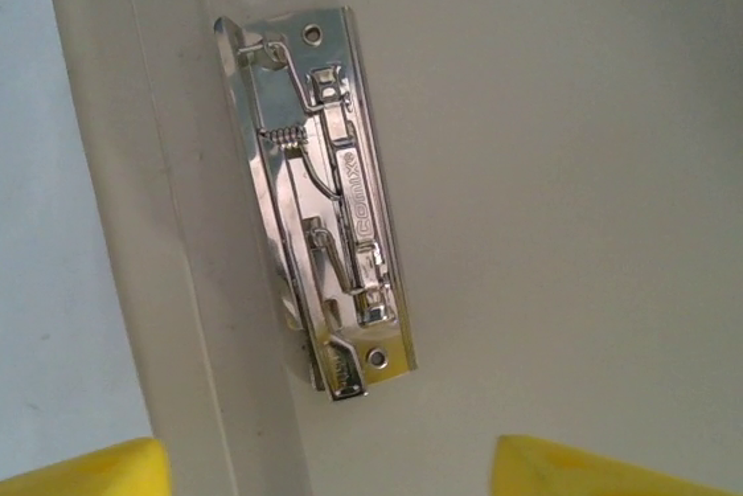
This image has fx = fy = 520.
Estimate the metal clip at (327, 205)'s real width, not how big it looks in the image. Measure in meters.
0.03 m
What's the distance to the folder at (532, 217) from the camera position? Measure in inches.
6 in
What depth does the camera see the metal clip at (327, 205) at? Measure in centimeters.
14 cm
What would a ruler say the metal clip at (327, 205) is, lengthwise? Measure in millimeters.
102 mm
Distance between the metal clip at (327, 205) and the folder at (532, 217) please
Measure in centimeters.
6 cm
